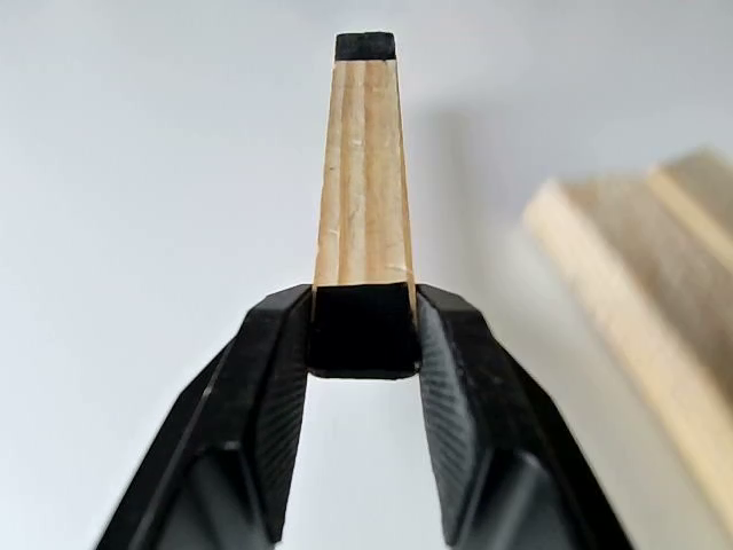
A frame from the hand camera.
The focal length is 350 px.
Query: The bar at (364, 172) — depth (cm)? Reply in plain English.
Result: Its depth is about 11.8 centimetres.
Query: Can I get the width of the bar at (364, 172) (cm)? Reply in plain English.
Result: About 2.8 centimetres.
